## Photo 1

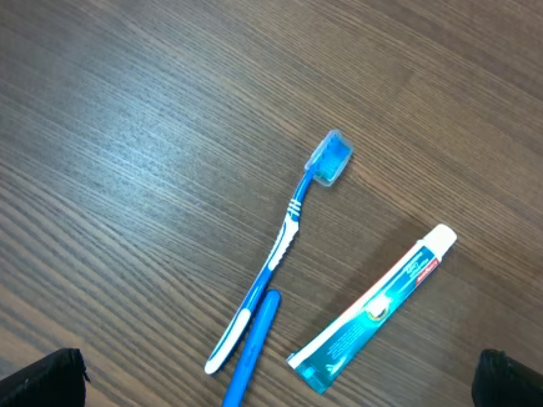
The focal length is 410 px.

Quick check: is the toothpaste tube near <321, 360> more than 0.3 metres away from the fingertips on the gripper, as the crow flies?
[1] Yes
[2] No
2
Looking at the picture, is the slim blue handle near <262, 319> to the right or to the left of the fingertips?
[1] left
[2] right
1
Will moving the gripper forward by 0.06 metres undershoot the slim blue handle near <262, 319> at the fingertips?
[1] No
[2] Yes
2
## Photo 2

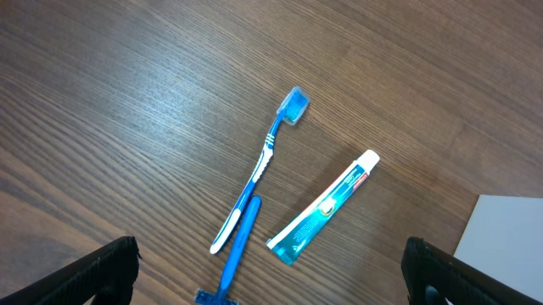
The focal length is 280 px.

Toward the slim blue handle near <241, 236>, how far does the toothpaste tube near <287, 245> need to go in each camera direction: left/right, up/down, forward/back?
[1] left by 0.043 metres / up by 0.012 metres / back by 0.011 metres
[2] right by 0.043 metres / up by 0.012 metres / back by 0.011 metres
1
